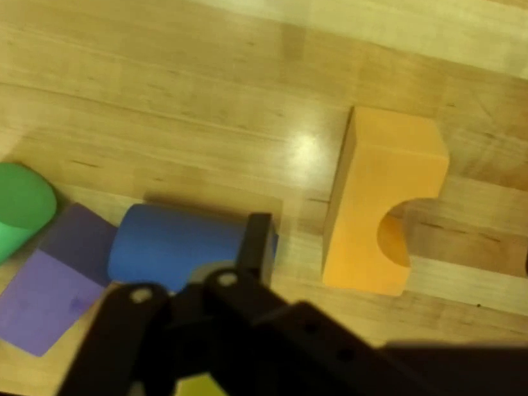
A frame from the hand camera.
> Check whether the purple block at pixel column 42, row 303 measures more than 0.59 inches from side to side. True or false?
true
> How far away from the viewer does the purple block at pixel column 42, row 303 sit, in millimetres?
233 millimetres
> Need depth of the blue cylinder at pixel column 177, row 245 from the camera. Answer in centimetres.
21.6 centimetres
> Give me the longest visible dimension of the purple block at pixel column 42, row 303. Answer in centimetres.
8.1 centimetres
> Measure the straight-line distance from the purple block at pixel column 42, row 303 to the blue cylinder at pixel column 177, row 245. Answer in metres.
0.080 metres
